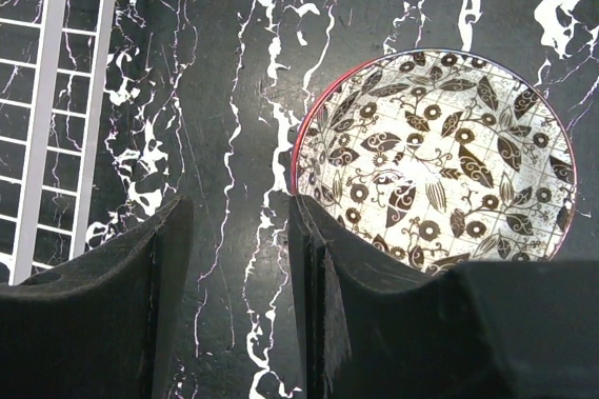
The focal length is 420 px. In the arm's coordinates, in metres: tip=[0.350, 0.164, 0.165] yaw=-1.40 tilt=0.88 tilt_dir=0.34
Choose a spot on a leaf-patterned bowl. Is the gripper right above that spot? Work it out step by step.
Leaf-patterned bowl: pixel (432, 151)
Spot straight below the gripper: (288, 176)
Error right in the picture ~ 0.084 m
Error up in the picture ~ 0.019 m
Picture right, in the arm's axes = (cos(yaw), sin(yaw)) = (cos(-1.40), sin(-1.40)) = (0.170, -0.985)
Picture up, in the arm's axes = (-sin(yaw), cos(yaw)) = (0.985, 0.170)
Move = error right * picture right + error up * picture up = 0.084 * (0.170, -0.985) + 0.019 * (0.985, 0.170) = (0.033, -0.080) m
Target = tip + move = (0.350, 0.164) + (0.033, -0.080) = (0.383, 0.084) m
Length of the move = sqrt(0.033**2 + (-0.080)**2) = 0.087 m
Lined up (within 0.02 m)? 0.087 >= 0.02, so no
